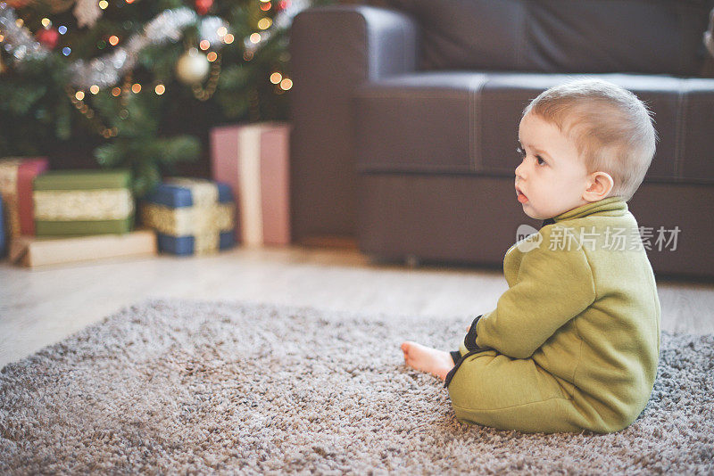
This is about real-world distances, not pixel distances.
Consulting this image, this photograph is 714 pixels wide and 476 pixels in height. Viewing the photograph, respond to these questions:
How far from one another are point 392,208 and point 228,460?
1023 mm

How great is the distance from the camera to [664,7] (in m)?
2.04

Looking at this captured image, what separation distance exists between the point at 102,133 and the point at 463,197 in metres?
1.19

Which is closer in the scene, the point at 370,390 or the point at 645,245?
the point at 370,390

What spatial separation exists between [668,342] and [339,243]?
106 cm

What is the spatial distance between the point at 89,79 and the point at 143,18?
293 millimetres

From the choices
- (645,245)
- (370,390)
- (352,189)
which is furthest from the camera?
(352,189)

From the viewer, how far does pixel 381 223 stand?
1.83 meters

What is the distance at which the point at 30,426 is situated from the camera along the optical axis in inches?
38.4

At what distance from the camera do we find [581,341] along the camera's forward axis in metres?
0.93

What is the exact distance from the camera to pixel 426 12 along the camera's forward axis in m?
2.23

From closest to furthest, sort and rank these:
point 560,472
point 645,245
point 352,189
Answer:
point 560,472, point 645,245, point 352,189

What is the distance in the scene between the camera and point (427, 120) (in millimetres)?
1721

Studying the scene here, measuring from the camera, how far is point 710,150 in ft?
5.00

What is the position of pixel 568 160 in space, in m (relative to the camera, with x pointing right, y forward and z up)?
(0.29, 0.93, 0.11)

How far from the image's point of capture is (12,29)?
6.07 ft

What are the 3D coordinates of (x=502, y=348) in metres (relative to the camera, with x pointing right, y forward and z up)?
(0.20, 0.95, -0.15)

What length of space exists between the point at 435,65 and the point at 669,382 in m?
1.42

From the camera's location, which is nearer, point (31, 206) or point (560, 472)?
point (560, 472)

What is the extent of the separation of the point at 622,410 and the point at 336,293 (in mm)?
821

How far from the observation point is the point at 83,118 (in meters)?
2.13

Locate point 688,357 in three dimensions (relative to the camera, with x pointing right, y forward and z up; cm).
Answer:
(57, 119, -21)

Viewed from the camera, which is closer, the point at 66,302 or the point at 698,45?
the point at 66,302
